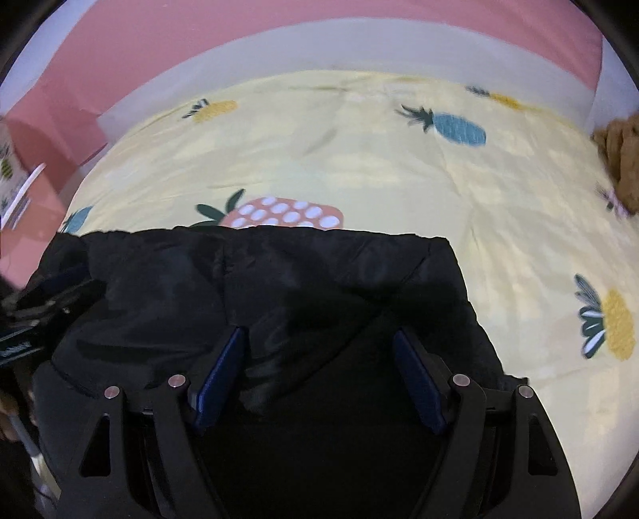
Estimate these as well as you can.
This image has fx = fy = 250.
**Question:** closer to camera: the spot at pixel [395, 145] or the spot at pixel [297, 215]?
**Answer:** The spot at pixel [297, 215] is nearer.

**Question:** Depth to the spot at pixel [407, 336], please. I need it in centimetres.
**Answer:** I'd say 10.3 centimetres.

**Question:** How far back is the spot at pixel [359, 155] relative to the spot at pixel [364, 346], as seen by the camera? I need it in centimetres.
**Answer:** That's about 18.4 centimetres.

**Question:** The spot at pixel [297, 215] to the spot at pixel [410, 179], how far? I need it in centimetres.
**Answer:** It comes to 14.3 centimetres.

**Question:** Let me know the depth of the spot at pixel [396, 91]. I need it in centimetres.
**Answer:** The camera is 40.2 centimetres from the spot at pixel [396, 91].

